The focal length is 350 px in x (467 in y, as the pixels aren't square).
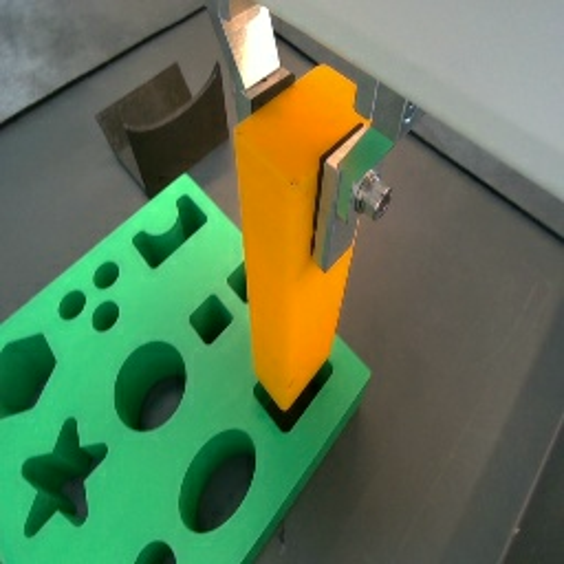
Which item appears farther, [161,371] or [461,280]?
[461,280]

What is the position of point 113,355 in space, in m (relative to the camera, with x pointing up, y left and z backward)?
(-0.041, 0.123, -0.260)

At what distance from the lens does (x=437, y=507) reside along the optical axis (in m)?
0.254

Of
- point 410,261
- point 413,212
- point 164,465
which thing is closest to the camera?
point 164,465

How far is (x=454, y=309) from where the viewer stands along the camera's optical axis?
32.4 centimetres

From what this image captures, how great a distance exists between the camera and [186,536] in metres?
0.207

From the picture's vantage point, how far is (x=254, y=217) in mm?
144

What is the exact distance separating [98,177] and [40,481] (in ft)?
0.897

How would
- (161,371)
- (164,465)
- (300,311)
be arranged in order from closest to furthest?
1. (300,311)
2. (164,465)
3. (161,371)

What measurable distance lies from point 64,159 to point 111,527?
35.9 cm

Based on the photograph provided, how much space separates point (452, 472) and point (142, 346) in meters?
0.250

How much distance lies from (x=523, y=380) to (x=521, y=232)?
132mm

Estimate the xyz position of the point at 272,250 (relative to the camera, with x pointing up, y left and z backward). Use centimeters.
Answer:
(1.1, 0.1, -14.5)

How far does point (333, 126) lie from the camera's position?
0.127 metres

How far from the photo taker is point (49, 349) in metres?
0.283

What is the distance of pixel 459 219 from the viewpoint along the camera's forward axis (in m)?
0.371

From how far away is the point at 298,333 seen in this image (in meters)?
0.182

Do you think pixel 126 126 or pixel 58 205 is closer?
pixel 126 126

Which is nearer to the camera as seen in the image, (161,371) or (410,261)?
(161,371)

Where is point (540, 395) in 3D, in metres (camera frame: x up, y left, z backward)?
(-0.070, -0.223, -0.287)

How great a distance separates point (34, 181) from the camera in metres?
0.416

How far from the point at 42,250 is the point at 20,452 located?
19.6cm

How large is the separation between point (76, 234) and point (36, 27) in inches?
10.25
